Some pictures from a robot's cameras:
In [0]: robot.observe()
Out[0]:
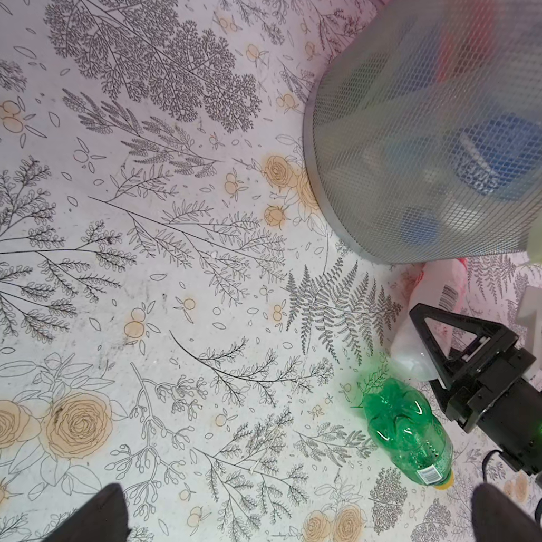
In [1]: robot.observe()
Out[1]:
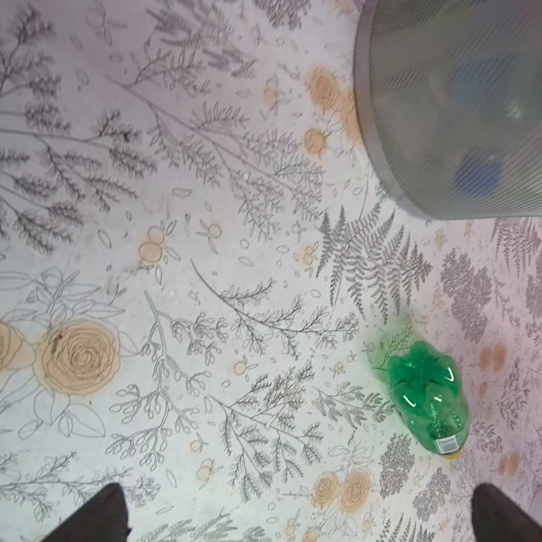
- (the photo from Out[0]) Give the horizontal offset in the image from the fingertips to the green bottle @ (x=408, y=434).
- For the green bottle @ (x=408, y=434): 9.6 centimetres to the right.
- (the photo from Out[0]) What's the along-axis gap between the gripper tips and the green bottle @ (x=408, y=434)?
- About 16.8 centimetres.
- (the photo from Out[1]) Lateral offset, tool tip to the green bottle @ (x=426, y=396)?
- It's 10.4 centimetres to the right.
